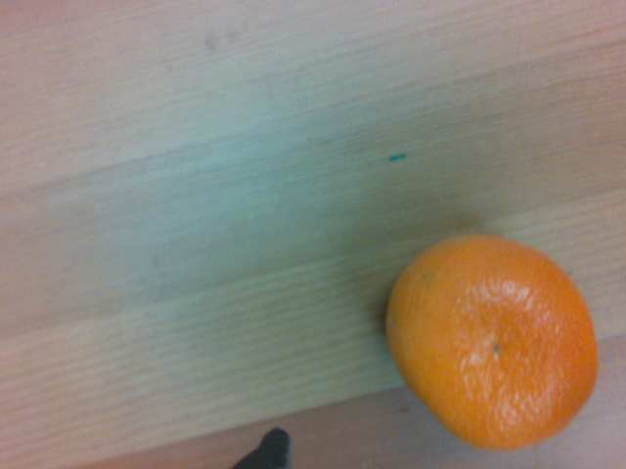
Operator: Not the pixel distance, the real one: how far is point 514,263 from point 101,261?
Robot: 10.9 centimeters.
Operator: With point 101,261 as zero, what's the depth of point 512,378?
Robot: -3.6 centimeters.
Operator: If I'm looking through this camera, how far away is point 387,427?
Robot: 17.0 centimeters.
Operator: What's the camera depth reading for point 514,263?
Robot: 13.7 centimeters.
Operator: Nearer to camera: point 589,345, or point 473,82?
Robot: Point 589,345.
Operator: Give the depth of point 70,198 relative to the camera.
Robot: 16.5 centimeters.
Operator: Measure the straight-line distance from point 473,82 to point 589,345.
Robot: 7.5 centimeters.
